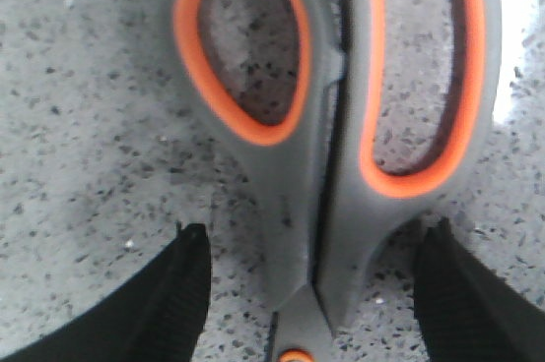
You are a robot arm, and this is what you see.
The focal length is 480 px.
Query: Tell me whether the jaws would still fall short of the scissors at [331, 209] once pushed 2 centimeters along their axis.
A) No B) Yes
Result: A
